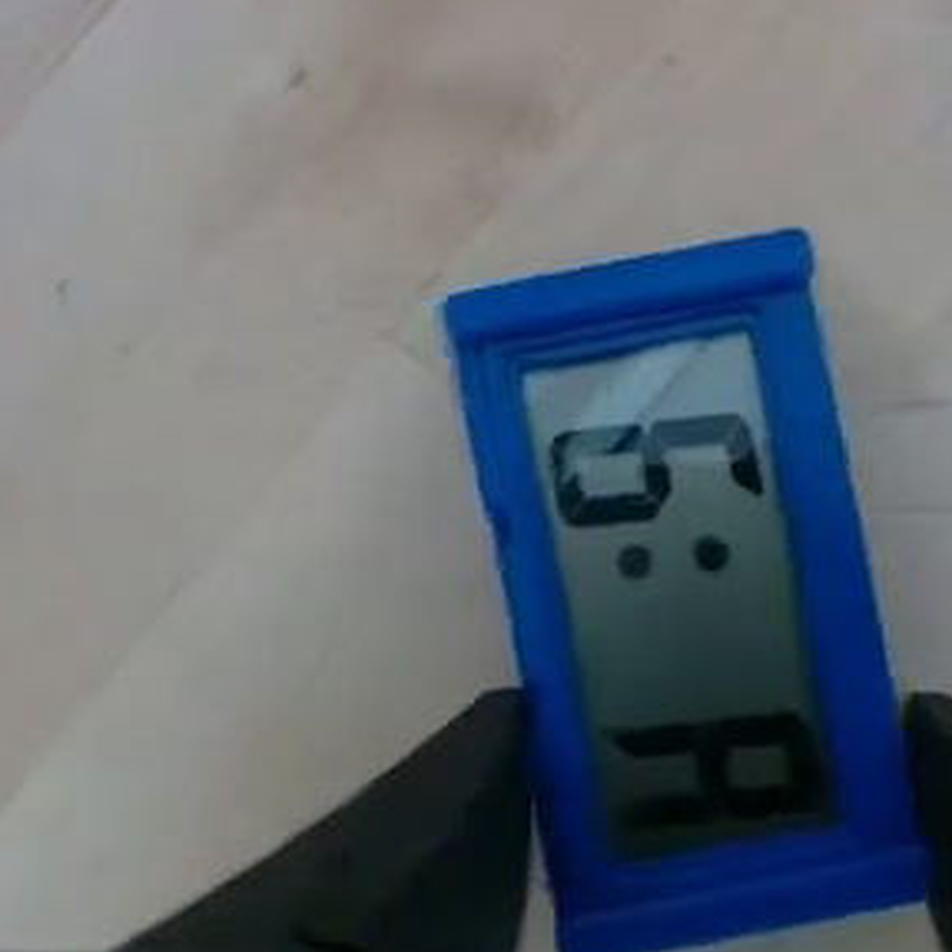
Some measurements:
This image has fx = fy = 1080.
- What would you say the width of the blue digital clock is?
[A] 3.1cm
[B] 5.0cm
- A
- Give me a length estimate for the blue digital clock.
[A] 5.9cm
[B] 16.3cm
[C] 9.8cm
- A
